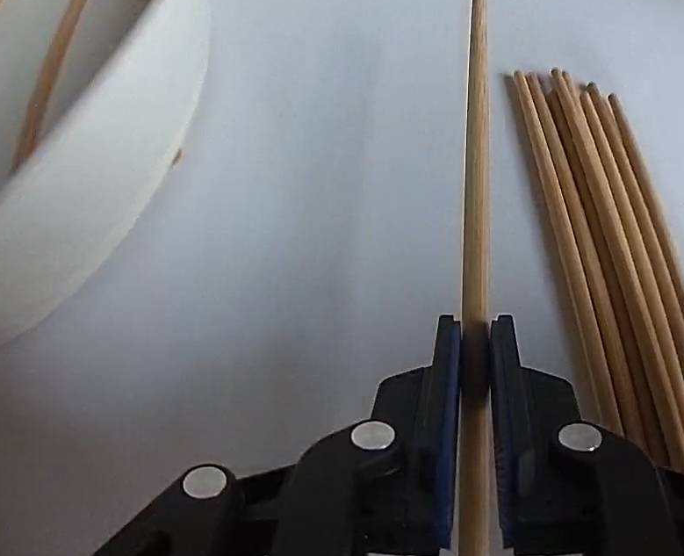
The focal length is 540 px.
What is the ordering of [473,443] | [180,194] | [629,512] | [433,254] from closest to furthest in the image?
[629,512], [473,443], [433,254], [180,194]

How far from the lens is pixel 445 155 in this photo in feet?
0.683

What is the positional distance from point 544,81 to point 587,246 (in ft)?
0.277

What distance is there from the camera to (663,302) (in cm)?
17.3

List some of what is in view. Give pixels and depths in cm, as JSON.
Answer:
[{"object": "wooden chopstick", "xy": [476, 155], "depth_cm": 14.3}, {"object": "white oval tub", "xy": [157, 100], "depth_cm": 17.1}]

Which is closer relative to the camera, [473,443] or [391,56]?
[473,443]

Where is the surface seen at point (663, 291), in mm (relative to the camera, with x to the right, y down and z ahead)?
(117, 8, 173)

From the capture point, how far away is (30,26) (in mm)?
233

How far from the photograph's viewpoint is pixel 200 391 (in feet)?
0.613

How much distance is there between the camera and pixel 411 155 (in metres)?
0.210

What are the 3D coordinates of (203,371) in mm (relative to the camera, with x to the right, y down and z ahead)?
(-51, 34, 189)

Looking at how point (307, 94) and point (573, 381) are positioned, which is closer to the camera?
point (573, 381)

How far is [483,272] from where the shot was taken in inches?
5.11

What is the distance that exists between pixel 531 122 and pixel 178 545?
7.85 inches

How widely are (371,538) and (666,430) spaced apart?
134mm

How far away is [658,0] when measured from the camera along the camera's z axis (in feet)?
0.755

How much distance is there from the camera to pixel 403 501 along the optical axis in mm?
73

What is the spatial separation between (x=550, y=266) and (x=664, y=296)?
0.149 ft
